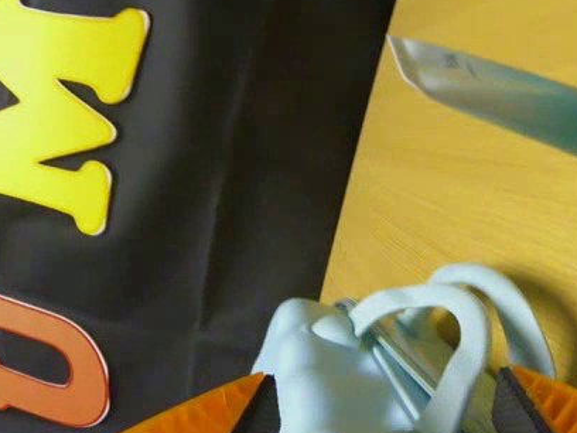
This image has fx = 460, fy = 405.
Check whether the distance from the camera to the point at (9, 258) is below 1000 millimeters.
yes
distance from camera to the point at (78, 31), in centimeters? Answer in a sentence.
The z-distance from the camera to the point at (78, 31) is 53 centimeters.
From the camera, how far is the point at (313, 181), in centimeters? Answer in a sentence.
The camera is separated from the point at (313, 181) by 60 centimeters.
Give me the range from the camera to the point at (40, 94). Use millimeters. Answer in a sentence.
The distance from the camera to the point at (40, 94) is 543 millimeters.
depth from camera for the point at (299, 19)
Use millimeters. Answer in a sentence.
The range from the camera to the point at (299, 19) is 545 millimeters.
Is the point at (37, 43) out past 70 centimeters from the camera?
no
